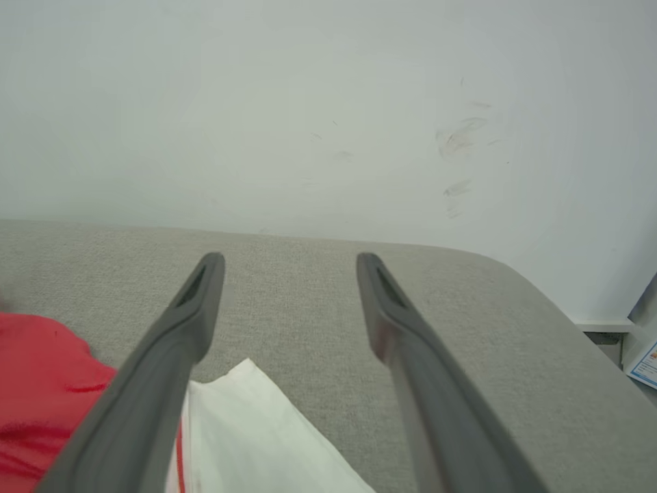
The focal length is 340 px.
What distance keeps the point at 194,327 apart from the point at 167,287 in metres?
0.252

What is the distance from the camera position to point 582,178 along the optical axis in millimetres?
670

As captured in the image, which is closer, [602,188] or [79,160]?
[79,160]

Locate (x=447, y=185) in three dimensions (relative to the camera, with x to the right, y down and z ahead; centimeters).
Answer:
(21.6, -11.3, 63.9)

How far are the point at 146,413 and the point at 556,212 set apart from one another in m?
0.806

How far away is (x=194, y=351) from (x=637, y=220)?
940 mm

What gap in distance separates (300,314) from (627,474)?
245 mm

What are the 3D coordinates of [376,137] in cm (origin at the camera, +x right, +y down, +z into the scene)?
(8.1, -18.6, 58.2)

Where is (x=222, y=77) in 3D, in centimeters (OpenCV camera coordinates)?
(-16.7, -26.9, 50.6)

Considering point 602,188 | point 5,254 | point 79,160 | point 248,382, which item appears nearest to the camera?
point 248,382

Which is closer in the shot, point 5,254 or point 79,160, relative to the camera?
point 5,254

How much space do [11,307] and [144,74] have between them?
1.330 ft

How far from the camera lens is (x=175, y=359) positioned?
2.79 inches

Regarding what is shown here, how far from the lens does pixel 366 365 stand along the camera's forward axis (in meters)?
0.261

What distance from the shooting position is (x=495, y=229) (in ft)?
2.295

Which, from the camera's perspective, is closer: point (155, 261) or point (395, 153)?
point (155, 261)

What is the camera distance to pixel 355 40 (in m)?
0.508

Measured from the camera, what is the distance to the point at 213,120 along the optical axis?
0.534 m

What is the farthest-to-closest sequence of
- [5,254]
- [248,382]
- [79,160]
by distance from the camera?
[79,160], [5,254], [248,382]

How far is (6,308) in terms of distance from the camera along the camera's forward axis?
24.4 cm

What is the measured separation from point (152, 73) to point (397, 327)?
581 mm

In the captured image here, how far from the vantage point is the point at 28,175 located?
534 millimetres

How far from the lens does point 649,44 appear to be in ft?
1.857
